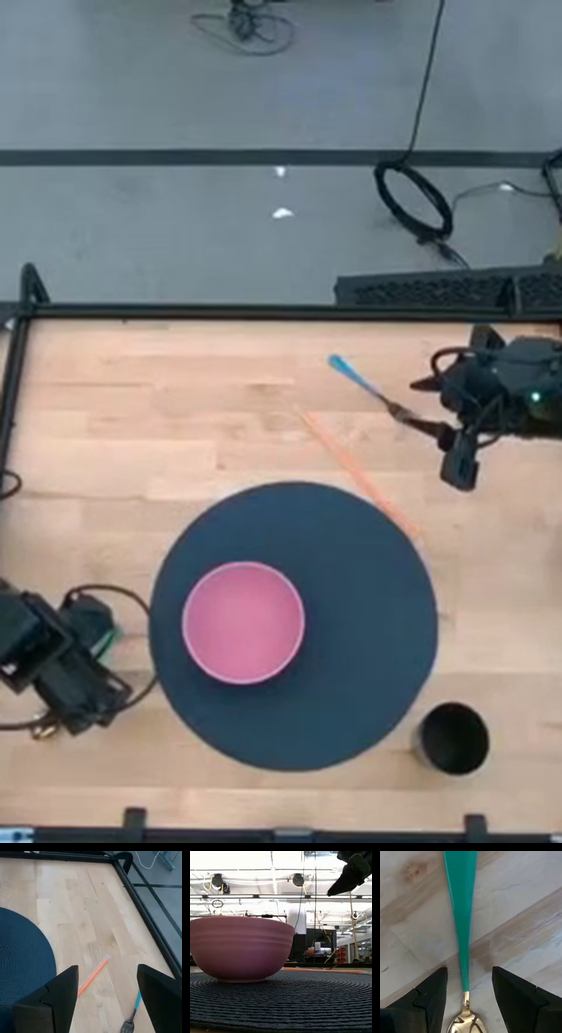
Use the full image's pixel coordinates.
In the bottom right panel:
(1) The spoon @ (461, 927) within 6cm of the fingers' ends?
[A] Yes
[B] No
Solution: A
